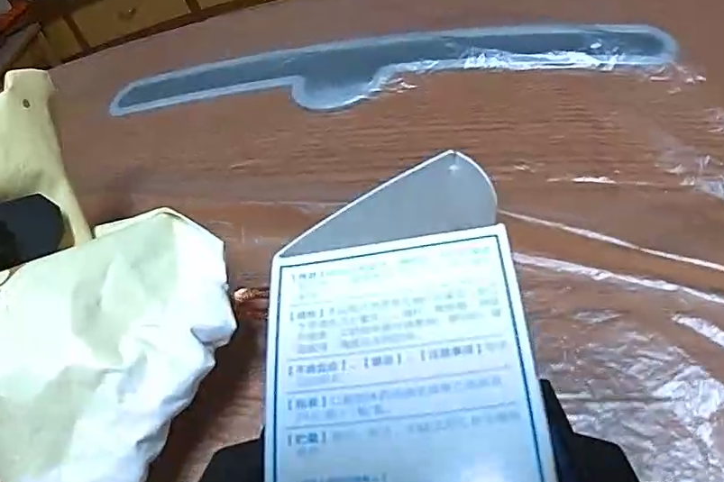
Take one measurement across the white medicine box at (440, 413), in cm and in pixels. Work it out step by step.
True size ≈ 4.4 cm
Edge pixels: (263, 433), (543, 402)
Apparent size = √((543 - 263)² + (433 - 402)²) = 282 px
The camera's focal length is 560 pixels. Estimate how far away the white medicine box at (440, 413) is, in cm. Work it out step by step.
Distance = focal length · true size / apparent size = 560 · 4.4 / 282 = 8.7 cm
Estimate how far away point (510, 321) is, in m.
0.09
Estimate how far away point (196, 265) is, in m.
0.12
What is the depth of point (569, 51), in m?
0.20
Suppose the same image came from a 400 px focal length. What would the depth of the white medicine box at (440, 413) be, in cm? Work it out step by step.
Distance = focal length · true size / apparent size = 400 · 4.4 / 282 = 6.2 cm
